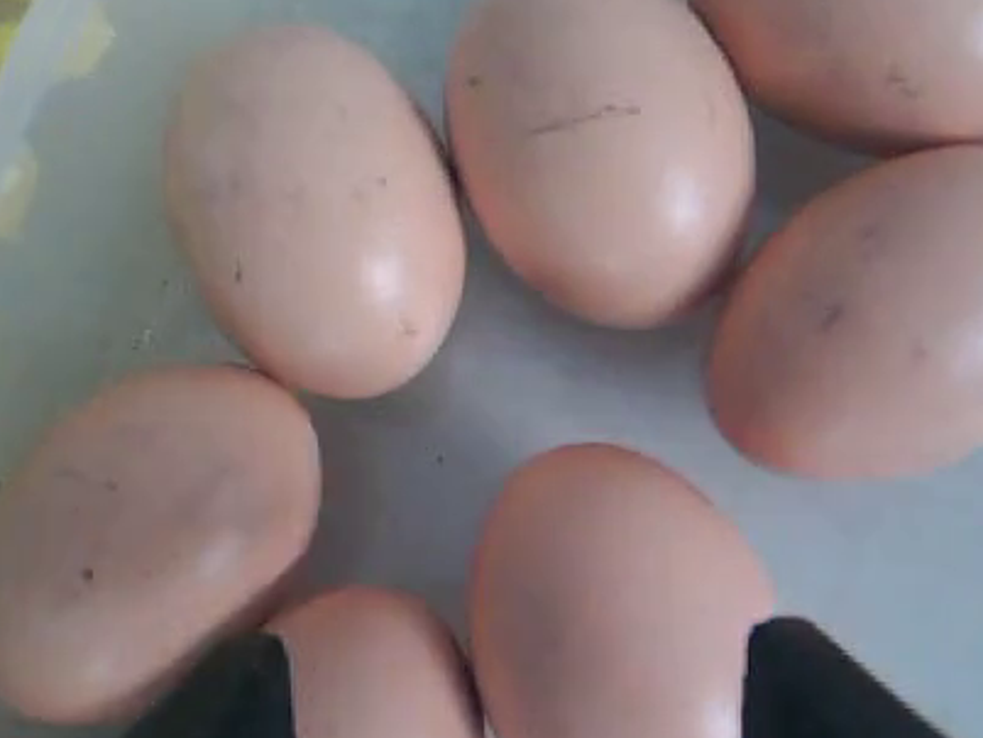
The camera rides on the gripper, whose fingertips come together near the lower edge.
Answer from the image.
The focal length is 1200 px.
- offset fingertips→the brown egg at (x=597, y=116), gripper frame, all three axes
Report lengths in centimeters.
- Right: 1.3 cm; up: 5.0 cm; forward: 6.7 cm.
